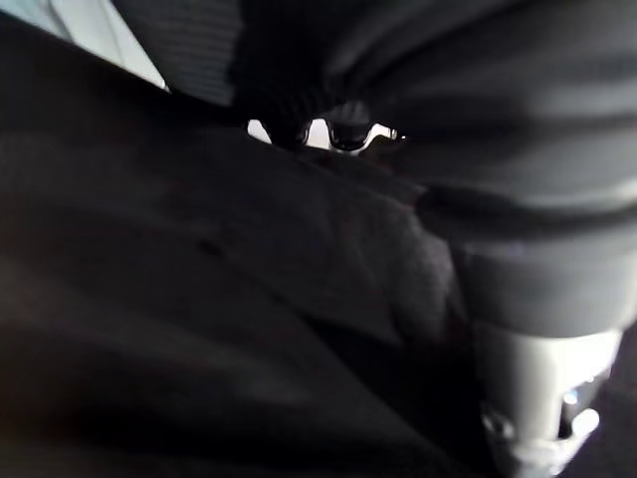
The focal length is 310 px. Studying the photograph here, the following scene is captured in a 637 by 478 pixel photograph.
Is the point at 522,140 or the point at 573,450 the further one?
the point at 573,450

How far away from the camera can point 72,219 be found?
0.076 m

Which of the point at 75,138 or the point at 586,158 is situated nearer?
the point at 586,158

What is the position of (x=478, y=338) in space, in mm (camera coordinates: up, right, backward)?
(-17, 32, -65)

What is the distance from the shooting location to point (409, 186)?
10.5 cm

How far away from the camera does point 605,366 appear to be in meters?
0.057

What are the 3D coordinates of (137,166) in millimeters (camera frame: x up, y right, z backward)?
(26, -53, -89)

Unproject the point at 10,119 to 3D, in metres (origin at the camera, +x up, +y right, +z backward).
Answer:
(0.035, -0.080, -0.079)

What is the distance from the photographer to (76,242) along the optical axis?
2.89 inches

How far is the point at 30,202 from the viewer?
2.90 inches

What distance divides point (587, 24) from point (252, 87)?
5.3cm

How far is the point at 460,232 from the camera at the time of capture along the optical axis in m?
0.053

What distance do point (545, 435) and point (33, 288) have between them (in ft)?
0.360

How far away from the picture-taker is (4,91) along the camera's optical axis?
0.262 ft

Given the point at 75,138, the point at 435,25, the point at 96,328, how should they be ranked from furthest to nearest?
the point at 75,138 → the point at 96,328 → the point at 435,25

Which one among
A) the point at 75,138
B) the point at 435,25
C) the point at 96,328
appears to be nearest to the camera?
the point at 435,25

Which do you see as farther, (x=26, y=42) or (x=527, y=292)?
(x=26, y=42)

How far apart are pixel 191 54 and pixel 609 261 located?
0.265ft

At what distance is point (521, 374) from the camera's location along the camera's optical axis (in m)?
0.060

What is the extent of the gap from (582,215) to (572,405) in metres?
0.039

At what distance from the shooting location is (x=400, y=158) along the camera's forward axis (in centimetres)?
5.6
